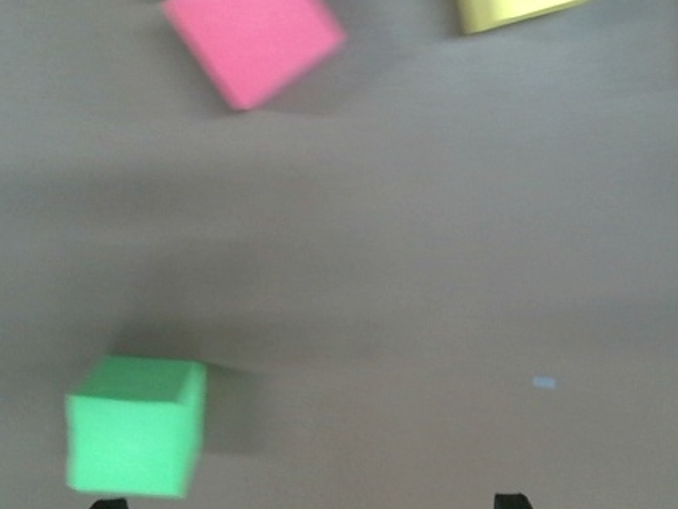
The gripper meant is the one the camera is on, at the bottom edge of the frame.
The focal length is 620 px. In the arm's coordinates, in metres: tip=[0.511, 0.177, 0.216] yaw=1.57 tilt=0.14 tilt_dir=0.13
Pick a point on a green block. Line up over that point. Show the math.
Green block: pixel (134, 415)
Going straight down, the gripper lands at: (324, 288)
Gap right in the picture ≈ -0.103 m
Gap up in the picture ≈ -0.052 m
Picture right, in the arm's axes = (cos(yaw), sin(yaw)) = (cos(1.57), sin(1.57)) = (0.001, 1.000)
Picture up, in the arm's axes = (-sin(yaw), cos(yaw)) = (-1.000, 0.001)
Move = gap right × picture right + gap up × picture up = -0.103 × (0.001, 1.000) + (-0.052) × (-1.000, 0.001) = (0.052, -0.103) m
Target = tip + move = (0.511, 0.177) + (0.052, -0.103) = (0.563, 0.074) m
Length of the move = √(0.052² + (-0.103)²) = 0.115 m
Lined up before moving (within 0.02 m)? 0.115 ≥ 0.02, so no
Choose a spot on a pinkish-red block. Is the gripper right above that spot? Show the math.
Pinkish-red block: pixel (256, 23)
Going straight down, the gripper lands at: (324, 288)
Gap right in the picture ≈ -0.028 m
Gap up in the picture ≈ 0.144 m
Picture right, in the arm's axes = (cos(yaw), sin(yaw)) = (cos(1.57), sin(1.57)) = (0.001, 1.000)
Picture up, in the arm's axes = (-sin(yaw), cos(yaw)) = (-1.000, 0.001)
Move = gap right × picture right + gap up × picture up = -0.028 × (0.001, 1.000) + 0.144 × (-1.000, 0.001) = (-0.144, -0.028) m
Target = tip + move = (0.511, 0.177) + (-0.144, -0.028) = (0.367, 0.149) m
Length of the move = √((-0.144)² + (-0.028)²) = 0.147 m
Lined up (within 0.02 m)? 0.147 ≥ 0.02, so no
